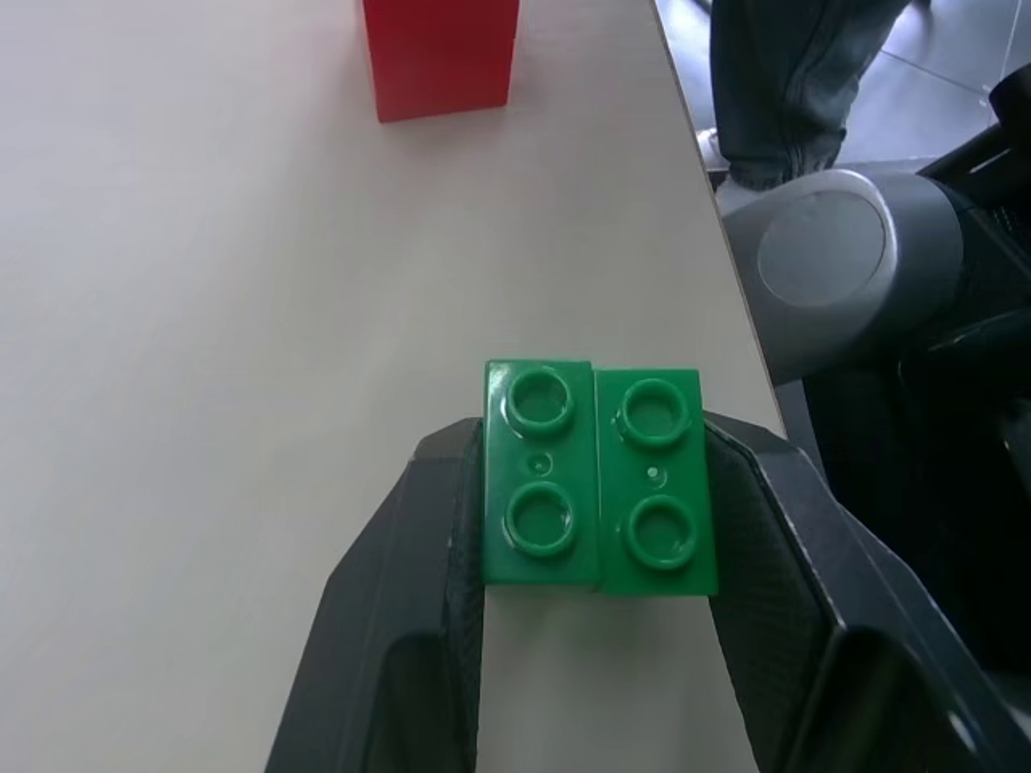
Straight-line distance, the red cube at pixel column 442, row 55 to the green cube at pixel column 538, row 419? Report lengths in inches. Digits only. 3.6
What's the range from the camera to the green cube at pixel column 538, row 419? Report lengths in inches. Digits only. 3.6
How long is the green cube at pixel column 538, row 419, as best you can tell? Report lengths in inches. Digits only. 1.2
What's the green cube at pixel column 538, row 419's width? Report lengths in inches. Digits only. 0.6
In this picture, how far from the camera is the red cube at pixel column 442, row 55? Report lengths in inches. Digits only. 5.4
